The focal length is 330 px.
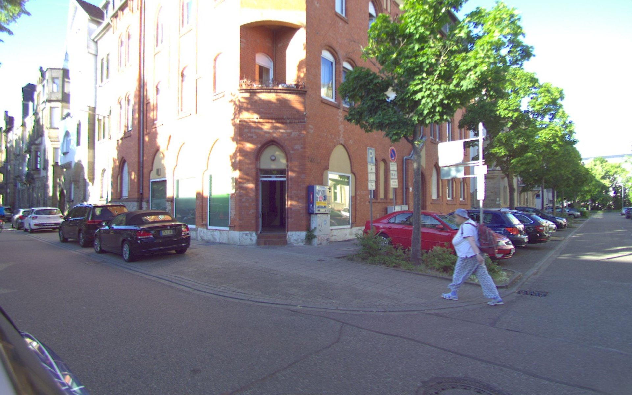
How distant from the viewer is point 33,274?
7.67m

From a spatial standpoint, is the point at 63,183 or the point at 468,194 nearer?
the point at 468,194

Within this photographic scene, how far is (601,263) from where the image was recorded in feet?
31.3

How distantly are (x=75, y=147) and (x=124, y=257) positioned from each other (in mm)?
21198

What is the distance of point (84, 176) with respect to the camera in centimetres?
2534

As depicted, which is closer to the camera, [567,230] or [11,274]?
[11,274]

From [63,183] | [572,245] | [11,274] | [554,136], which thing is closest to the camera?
[11,274]

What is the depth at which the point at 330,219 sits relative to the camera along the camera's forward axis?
1272cm

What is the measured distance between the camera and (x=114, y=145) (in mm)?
20178

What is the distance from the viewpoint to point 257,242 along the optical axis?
12006 millimetres

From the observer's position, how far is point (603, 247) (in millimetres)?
13231

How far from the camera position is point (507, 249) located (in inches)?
210

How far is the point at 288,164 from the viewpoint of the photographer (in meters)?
12.3

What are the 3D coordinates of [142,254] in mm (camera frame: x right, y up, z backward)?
(-4606, -1550, -8941)

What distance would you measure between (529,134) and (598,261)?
803cm

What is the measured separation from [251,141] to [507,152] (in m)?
12.8

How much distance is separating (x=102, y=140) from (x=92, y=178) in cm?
292

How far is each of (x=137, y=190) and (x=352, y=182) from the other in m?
11.6

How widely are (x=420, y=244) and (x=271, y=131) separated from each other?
261 inches

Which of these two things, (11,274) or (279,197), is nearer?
(11,274)

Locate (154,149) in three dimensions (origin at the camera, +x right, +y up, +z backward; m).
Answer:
(-8.12, 2.34, -16.98)

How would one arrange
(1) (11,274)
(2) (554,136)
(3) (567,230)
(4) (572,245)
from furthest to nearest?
(3) (567,230)
(2) (554,136)
(4) (572,245)
(1) (11,274)

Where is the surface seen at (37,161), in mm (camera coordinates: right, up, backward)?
(-30622, 3813, -36696)
